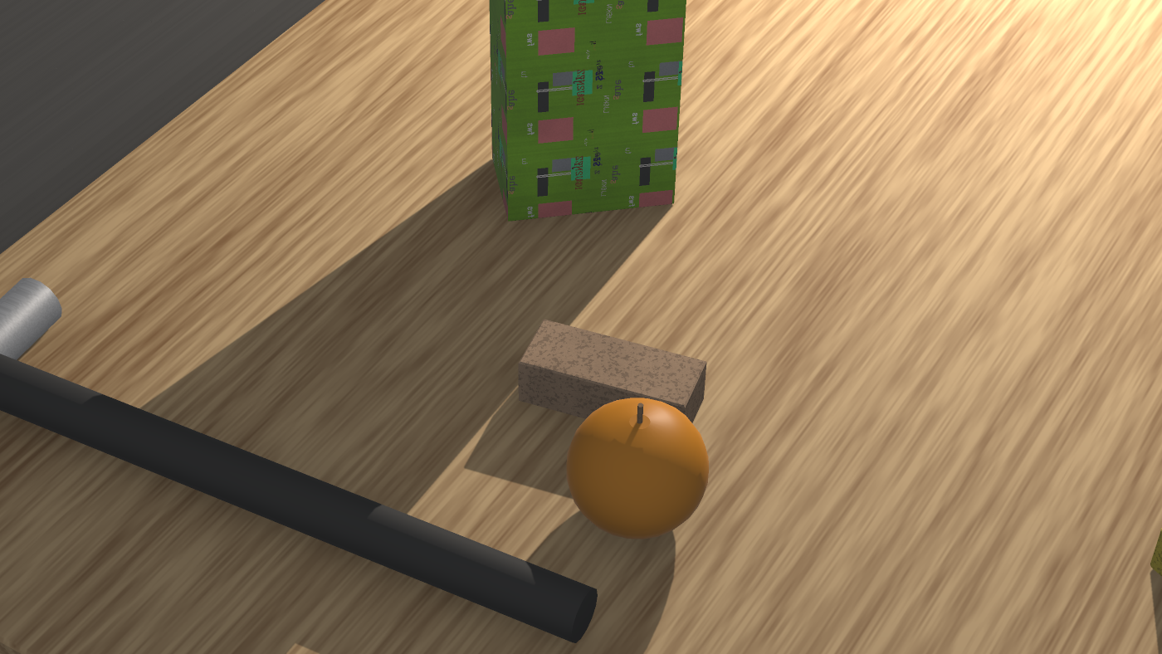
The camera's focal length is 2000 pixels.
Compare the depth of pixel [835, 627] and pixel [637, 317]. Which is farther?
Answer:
Pixel [637, 317]
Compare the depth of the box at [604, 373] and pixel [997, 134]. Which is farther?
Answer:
Pixel [997, 134]
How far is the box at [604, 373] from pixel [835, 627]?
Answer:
164mm
